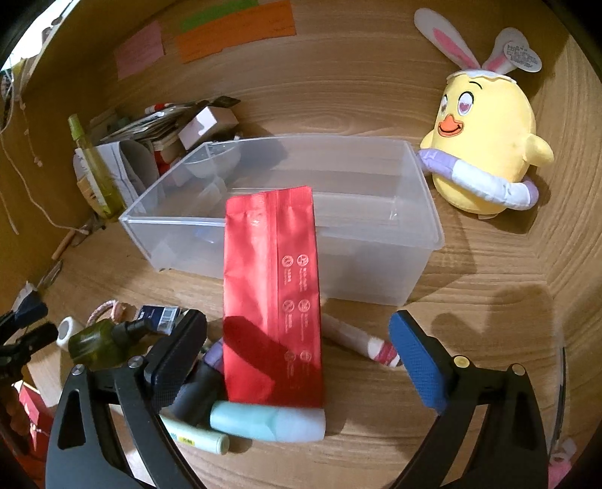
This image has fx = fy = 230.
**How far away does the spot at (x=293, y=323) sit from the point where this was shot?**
11.4 centimetres

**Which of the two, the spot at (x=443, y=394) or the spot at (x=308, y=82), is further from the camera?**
the spot at (x=308, y=82)

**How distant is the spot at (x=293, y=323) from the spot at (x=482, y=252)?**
21.3 centimetres

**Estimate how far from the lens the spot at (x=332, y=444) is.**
10.2 centimetres

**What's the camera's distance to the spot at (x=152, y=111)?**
32.7 centimetres

